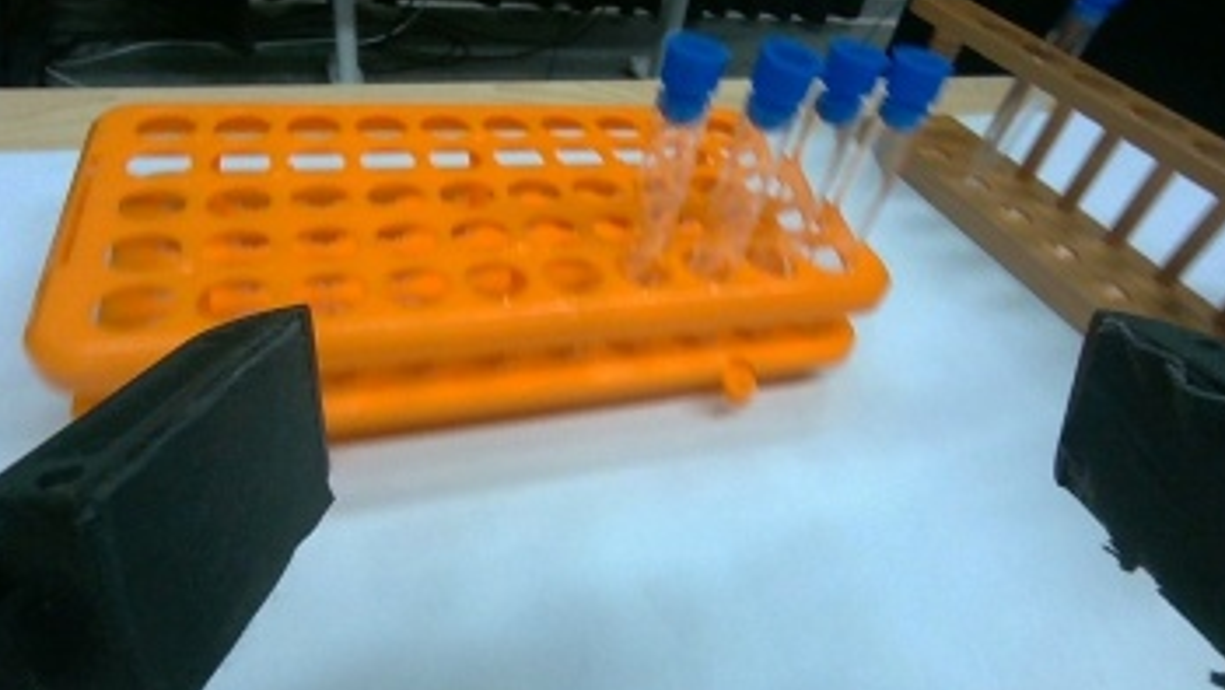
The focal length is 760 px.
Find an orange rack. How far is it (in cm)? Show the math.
Pixel: (425, 218)
Endpoints: (43, 271), (883, 271)
Apparent span = 883 - 43 = 840 px
True span: about 24.1 cm
Distance = focal length * true span / apparent span = 760 * 24.1 / 840 = 21.8 cm
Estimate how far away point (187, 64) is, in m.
1.643
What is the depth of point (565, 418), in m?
0.246
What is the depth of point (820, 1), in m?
2.549
